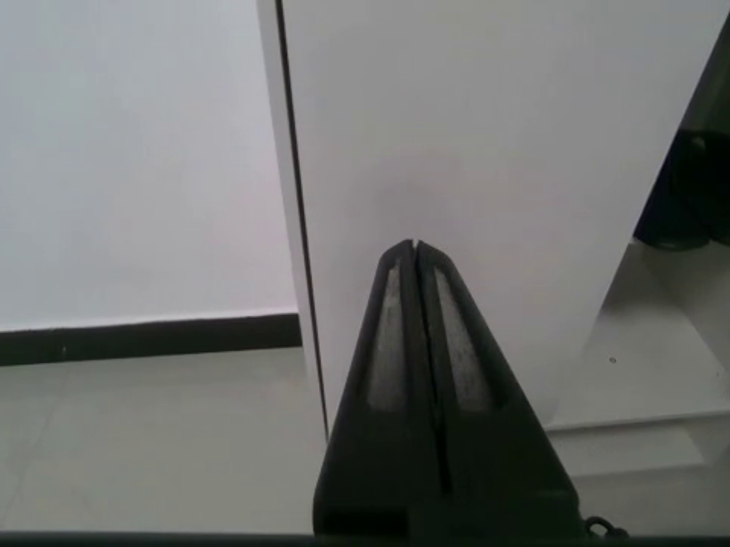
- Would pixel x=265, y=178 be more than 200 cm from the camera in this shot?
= no
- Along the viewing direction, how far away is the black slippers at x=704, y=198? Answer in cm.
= 53.7
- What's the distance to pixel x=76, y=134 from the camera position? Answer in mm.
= 649
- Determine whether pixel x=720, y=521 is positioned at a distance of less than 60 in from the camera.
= yes
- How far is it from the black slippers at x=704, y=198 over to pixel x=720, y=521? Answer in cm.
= 48.9
